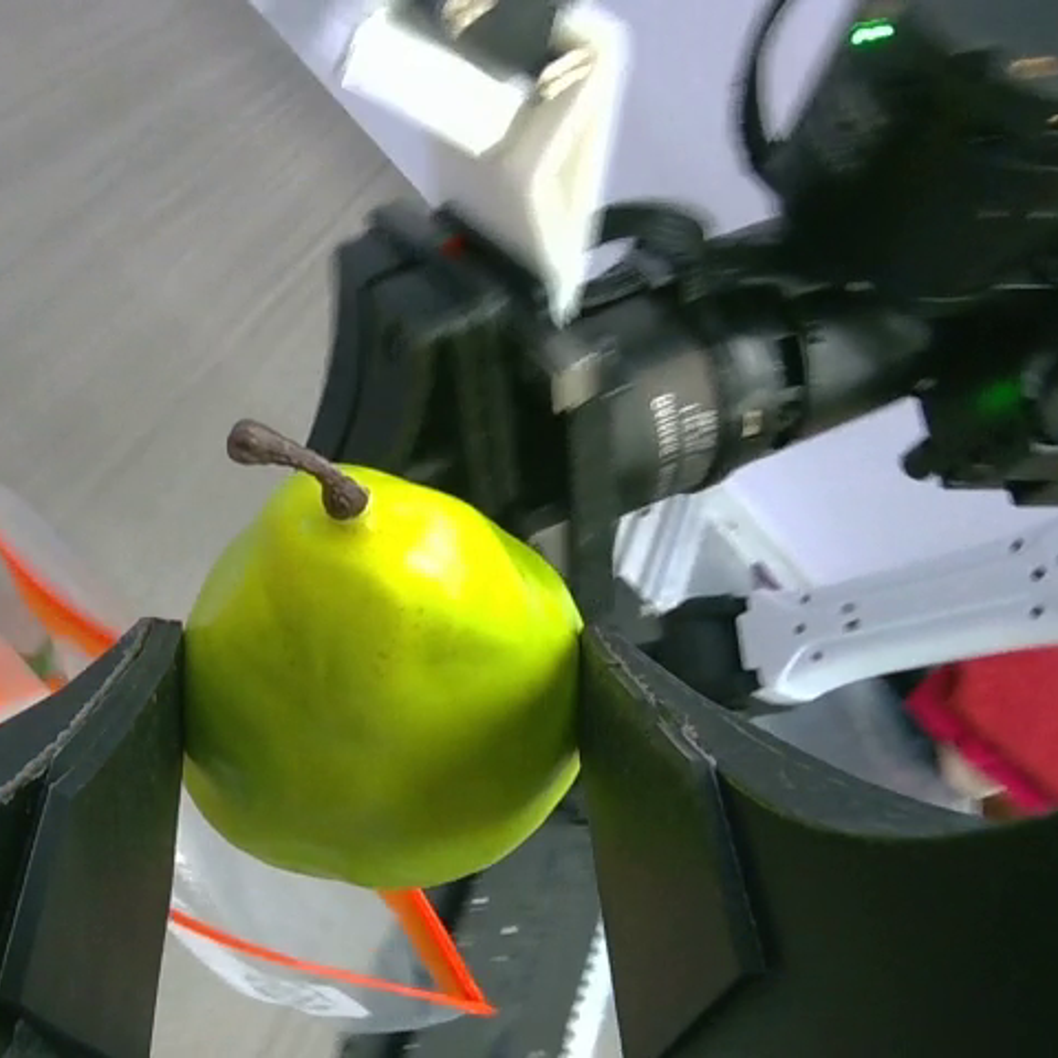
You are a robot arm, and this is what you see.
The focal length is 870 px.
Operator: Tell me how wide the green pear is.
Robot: That'd be about 6.0 cm.
